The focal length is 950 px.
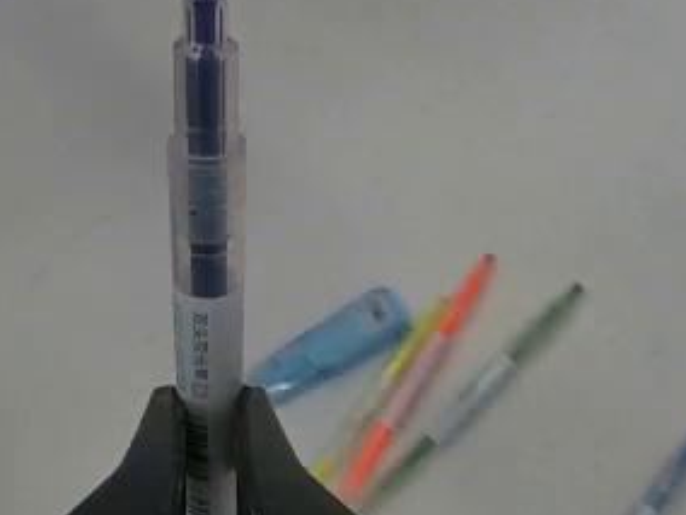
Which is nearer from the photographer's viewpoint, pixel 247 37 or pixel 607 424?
pixel 607 424

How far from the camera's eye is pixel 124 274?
52.1cm

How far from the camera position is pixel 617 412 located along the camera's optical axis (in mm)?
396

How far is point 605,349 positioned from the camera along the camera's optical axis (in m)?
0.41

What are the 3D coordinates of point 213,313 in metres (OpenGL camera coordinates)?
(-0.018, -0.007, -0.127)

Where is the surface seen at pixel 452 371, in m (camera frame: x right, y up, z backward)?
(0.047, -0.050, -0.428)

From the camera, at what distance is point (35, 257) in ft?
1.81

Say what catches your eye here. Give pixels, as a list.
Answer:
- clear blue-tipped pen (204, 158)

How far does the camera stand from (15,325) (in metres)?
0.53

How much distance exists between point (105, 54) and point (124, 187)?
0.380 feet

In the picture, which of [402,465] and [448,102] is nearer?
[402,465]

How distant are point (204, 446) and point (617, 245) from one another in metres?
0.33

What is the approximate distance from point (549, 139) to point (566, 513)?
17.8cm

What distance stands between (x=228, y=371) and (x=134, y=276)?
0.40 m

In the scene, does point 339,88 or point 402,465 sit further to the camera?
point 339,88

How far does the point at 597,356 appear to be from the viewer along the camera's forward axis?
41.0cm

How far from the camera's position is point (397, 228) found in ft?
1.55

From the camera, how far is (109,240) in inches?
21.11
